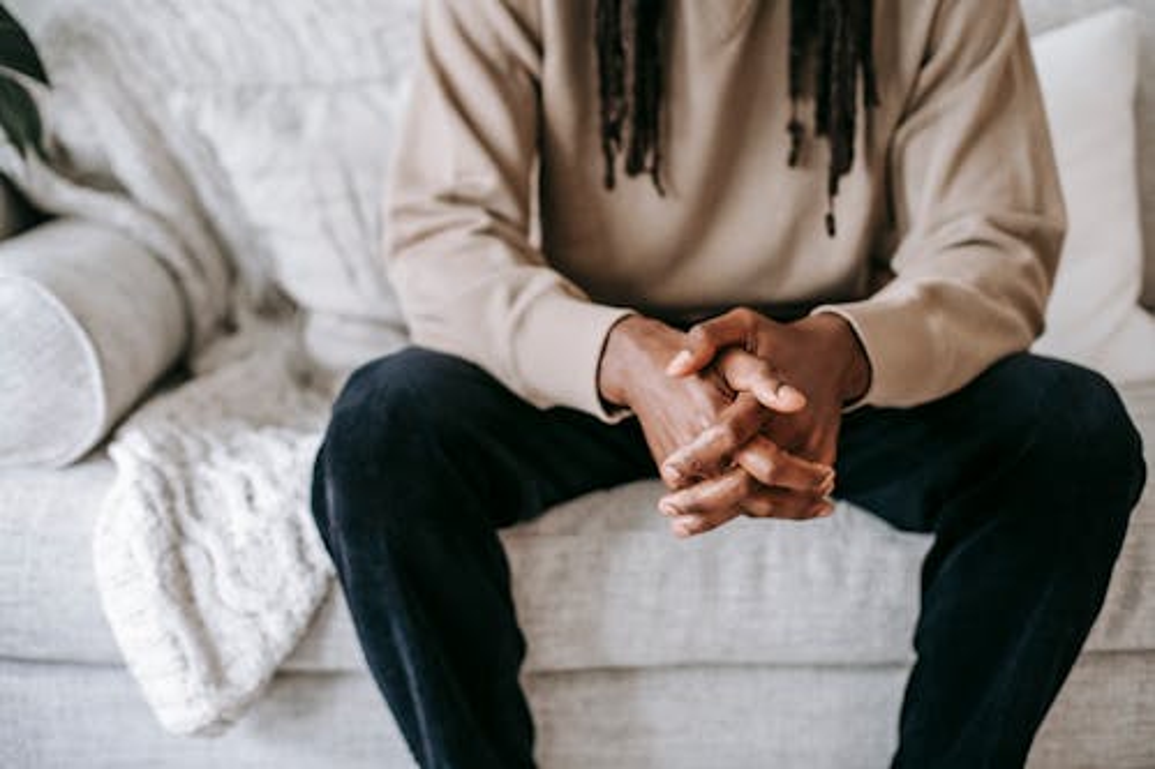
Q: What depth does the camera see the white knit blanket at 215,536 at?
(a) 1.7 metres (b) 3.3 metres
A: a
